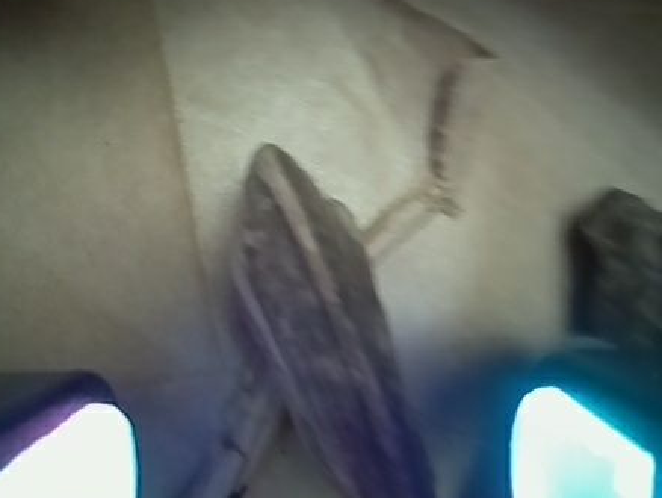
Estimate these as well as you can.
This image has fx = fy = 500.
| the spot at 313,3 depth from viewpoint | 0.090 metres. |
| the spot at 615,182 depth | 0.099 metres. |
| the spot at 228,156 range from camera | 0.089 metres. |
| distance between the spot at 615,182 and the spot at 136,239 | 0.092 metres. |
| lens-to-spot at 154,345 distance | 0.086 metres. |
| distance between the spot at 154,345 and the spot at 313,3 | 0.068 metres. |
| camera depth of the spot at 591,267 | 0.098 metres. |
